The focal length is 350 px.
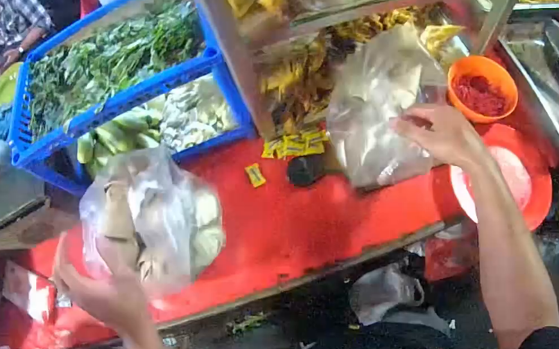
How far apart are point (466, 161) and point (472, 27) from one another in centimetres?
52.5

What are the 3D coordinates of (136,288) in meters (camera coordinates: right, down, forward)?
(-0.166, 0.124, 0.356)

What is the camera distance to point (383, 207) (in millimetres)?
608

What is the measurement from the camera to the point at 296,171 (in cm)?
62.7

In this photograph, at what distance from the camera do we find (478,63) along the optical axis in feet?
2.039

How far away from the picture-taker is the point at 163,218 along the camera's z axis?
1.624 feet

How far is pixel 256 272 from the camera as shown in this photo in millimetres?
605

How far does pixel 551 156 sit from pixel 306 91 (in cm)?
52.9

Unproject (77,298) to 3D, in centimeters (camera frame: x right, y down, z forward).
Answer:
(-25.1, 14.2, 35.2)

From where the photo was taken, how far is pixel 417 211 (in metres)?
0.598

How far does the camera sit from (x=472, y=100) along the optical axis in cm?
61.7

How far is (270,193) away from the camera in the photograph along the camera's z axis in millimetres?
638

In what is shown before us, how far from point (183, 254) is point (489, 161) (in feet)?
1.530

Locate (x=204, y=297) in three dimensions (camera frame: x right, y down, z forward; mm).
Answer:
(-143, 226, 610)

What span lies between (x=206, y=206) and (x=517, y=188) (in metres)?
0.572

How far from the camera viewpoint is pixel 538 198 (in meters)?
0.535
